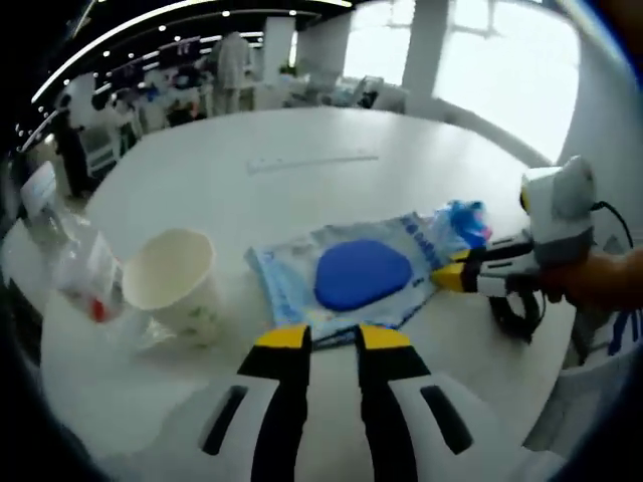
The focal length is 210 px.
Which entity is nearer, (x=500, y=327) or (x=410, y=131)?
(x=500, y=327)

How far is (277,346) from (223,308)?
11.3cm

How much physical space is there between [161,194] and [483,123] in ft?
8.71

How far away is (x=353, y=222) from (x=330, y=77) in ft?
9.54

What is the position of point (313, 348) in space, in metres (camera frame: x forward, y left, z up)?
(0.160, 0.013, -0.093)

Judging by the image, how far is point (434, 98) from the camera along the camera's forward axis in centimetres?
205.3

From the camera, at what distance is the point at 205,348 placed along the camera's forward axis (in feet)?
0.47

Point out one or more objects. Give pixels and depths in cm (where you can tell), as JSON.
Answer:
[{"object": "long pale ruler-like strip", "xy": [311, 161], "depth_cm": 41.0}, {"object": "paper cup", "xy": [171, 276], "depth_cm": 11.6}, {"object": "flat clear pouch", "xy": [357, 273]}, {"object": "blue tissue packet", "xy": [464, 221], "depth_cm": 27.6}, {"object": "white round table", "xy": [301, 131], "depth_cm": 56.4}]

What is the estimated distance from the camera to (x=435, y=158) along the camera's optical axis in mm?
546

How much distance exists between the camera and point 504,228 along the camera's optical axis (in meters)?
0.33

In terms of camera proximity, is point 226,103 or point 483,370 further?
point 226,103

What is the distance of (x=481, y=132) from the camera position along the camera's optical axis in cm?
168.7

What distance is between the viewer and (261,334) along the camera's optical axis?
0.16m

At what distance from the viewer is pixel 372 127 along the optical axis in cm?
69.6

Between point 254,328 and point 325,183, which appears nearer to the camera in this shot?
point 254,328

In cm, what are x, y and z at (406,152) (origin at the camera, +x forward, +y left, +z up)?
(53.7, -21.4, 23.8)

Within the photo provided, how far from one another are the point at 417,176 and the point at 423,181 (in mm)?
22

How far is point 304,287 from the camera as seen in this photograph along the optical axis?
189 millimetres
